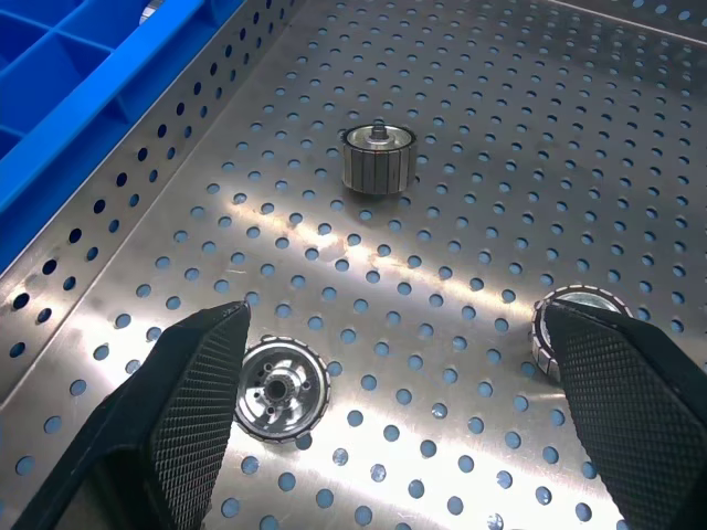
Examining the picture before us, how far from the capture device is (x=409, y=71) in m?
0.31

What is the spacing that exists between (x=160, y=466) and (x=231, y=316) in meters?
0.04

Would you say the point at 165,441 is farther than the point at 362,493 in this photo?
No

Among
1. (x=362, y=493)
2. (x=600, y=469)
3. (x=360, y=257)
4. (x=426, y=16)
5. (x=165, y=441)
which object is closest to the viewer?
(x=165, y=441)

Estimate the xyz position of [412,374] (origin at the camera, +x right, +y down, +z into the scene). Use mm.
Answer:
(32, 54, 211)

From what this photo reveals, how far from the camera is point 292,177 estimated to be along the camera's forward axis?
0.26m

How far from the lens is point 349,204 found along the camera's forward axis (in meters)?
0.25

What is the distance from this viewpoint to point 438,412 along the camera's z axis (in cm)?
20.4

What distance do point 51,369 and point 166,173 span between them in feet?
0.39

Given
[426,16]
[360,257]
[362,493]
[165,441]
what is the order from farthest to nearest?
[426,16]
[360,257]
[362,493]
[165,441]

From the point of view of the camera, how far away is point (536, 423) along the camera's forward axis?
204mm

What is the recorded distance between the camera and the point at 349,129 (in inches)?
10.09

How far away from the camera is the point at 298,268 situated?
0.23 meters

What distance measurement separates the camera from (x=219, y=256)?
234 millimetres

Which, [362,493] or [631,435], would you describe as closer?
[631,435]

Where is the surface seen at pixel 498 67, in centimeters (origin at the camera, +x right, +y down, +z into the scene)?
(11.0, -14.2, 31.4)

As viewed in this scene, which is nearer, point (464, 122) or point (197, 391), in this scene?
point (197, 391)

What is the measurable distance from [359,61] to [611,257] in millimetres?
209

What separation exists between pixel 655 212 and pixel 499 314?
0.13m

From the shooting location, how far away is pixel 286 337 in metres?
0.20

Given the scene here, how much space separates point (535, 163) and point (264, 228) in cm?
17.2

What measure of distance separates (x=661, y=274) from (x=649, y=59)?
7.45 inches

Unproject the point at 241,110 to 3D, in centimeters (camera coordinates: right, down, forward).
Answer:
(-6.9, -10.0, 28.5)
